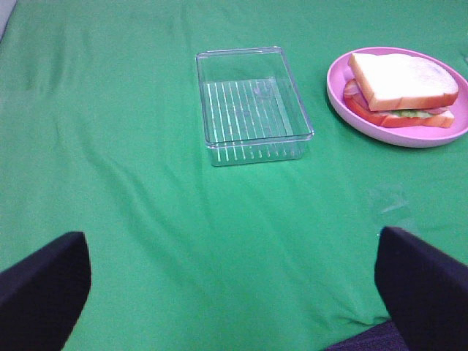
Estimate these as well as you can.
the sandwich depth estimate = 482 millimeters
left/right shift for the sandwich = right 224 millimeters
